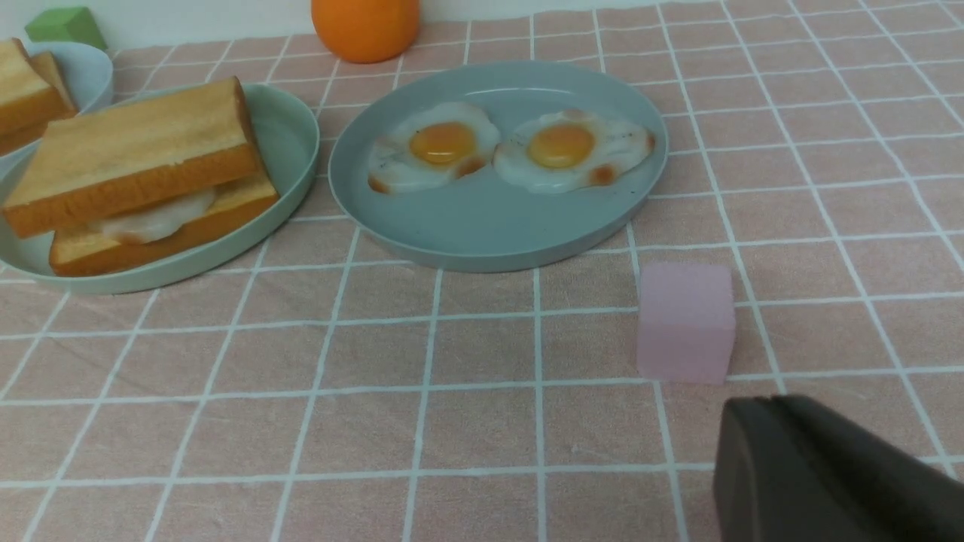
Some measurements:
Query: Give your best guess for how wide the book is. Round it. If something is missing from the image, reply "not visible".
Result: not visible
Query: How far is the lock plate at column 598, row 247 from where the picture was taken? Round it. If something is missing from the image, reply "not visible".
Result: not visible
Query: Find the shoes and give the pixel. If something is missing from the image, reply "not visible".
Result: not visible
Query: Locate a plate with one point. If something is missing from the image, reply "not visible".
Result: column 290, row 143
